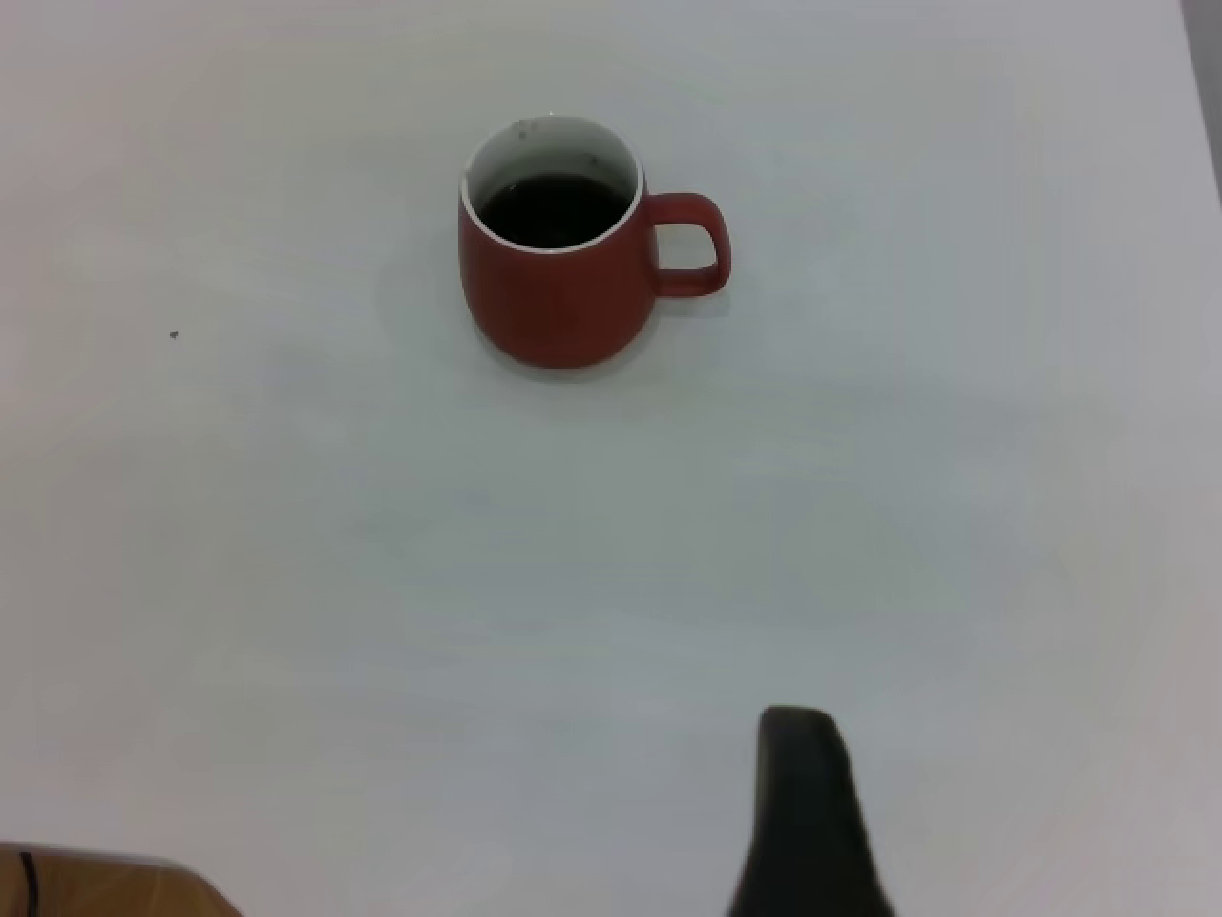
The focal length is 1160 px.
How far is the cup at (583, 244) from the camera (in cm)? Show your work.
True span ≈ 11.2 cm
Edges: (511, 126), (638, 333)
Apparent span = √((638 - 511)² + (333 - 126)²) = 243 px
Distance = focal length × true span / apparent span = 1160 × 11.2 / 243 = 53.5 cm
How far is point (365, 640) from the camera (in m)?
0.502
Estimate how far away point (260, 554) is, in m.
0.521
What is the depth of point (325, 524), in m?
0.529
